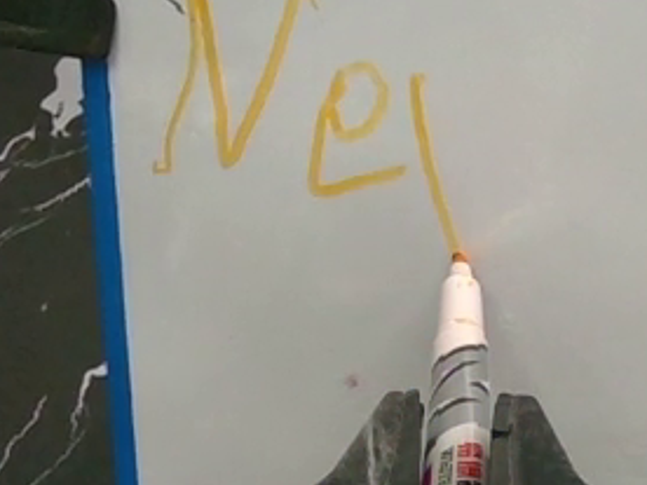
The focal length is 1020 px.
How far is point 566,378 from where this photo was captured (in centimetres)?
20.7

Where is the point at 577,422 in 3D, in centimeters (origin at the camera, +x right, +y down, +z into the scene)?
(5.4, 3.8, 21.0)

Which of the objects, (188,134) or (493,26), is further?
(188,134)

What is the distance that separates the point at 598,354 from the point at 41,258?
223 mm

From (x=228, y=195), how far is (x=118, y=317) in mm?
42

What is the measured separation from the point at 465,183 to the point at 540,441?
8.5 cm

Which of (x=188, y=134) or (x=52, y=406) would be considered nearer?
(x=188, y=134)

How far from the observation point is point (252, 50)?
0.201 metres

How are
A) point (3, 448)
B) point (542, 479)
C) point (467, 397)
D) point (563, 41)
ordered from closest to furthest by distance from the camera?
point (542, 479) < point (467, 397) < point (563, 41) < point (3, 448)

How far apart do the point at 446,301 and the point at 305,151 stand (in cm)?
4.1

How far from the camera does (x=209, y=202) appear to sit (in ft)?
0.713

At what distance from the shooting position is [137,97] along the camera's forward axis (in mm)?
213

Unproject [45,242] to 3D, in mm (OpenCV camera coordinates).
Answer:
(-92, 1, 369)

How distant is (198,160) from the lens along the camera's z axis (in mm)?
214

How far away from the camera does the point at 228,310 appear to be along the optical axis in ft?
0.743

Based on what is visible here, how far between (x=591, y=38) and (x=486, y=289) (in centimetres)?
5.5

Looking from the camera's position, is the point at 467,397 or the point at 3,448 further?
the point at 3,448

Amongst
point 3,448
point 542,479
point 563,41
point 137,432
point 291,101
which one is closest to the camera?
point 542,479

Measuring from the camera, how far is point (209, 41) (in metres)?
0.203

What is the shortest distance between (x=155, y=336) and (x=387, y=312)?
0.179 feet

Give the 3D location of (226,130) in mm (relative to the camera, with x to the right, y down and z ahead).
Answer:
(-18, -22, 209)

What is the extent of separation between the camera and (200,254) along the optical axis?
0.731 ft

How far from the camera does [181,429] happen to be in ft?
0.805
